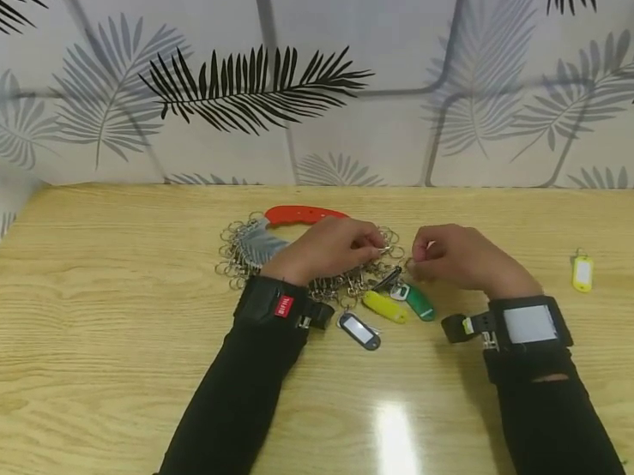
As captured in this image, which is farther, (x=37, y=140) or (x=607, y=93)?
(x=37, y=140)

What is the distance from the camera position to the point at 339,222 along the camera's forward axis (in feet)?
1.647

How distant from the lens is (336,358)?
19.77 inches

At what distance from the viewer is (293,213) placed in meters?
0.624

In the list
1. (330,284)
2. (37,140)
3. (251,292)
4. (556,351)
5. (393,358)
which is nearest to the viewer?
(556,351)

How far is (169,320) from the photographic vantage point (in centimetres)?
54.6

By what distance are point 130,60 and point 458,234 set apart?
0.414 m

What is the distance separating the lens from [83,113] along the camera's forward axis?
567 millimetres

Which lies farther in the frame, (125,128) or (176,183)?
(176,183)

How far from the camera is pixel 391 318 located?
523 millimetres

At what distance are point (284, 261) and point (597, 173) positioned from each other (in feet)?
1.595

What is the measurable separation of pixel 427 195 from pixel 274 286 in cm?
31.8

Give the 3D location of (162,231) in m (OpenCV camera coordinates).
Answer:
(-0.217, -0.010, 0.634)

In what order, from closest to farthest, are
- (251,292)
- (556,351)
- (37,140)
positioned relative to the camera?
(556,351) < (251,292) < (37,140)

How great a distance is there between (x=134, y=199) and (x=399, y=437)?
509 mm

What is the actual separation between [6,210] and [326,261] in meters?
0.491

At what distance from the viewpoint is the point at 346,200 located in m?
0.664

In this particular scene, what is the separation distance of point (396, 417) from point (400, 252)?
0.222m

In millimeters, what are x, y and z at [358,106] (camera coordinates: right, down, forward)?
(51, -175, 522)

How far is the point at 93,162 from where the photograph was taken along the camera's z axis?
0.648 m

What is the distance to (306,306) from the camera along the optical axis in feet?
1.509

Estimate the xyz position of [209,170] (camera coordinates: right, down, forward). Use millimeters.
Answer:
(-161, -112, 667)

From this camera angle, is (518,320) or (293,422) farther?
(293,422)
